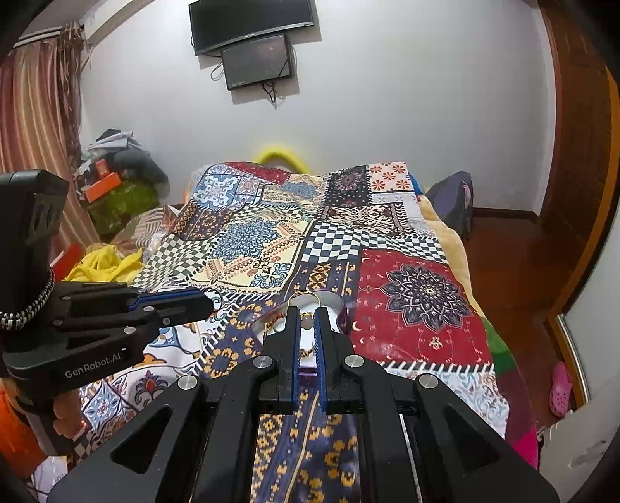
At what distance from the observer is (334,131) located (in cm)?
126.0

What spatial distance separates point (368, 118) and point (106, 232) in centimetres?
192.4

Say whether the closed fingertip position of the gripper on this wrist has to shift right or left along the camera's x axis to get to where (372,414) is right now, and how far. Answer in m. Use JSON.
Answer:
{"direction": "right", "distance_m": 0.018}

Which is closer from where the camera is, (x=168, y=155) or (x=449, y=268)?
(x=449, y=268)

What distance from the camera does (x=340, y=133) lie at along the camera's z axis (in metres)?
1.265

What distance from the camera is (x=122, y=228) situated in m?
1.256

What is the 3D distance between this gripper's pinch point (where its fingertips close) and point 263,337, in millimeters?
112

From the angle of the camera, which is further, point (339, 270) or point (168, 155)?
point (168, 155)

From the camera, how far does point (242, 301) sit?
1.030ft

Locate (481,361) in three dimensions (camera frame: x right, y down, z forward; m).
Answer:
(0.178, 0.104, 0.171)

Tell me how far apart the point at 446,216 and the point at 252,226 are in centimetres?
114.9

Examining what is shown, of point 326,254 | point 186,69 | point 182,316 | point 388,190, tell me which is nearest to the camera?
point 182,316

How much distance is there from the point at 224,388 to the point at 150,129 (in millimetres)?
1938

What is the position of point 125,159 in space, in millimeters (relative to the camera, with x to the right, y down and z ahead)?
(-1235, -681, 1236)

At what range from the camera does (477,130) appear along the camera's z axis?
1053mm

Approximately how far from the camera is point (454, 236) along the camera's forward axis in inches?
17.74

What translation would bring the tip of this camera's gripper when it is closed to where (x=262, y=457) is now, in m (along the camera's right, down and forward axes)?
(-0.033, 0.126, 0.012)

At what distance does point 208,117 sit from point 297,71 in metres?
0.631

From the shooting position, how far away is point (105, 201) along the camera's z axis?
1.175m

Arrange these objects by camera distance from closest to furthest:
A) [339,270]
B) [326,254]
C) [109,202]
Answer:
[339,270] → [326,254] → [109,202]

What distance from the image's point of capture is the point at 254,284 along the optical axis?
33.5cm

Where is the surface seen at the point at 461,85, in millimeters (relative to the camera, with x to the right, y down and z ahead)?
(951, -1018, 906)

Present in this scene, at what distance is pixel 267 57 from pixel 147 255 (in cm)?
116.9

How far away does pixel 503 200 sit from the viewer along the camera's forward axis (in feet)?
4.215

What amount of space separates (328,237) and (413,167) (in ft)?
4.073

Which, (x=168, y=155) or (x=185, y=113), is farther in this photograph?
(x=168, y=155)

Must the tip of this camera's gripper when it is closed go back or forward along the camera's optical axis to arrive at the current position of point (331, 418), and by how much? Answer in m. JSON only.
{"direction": "forward", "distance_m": 0.031}
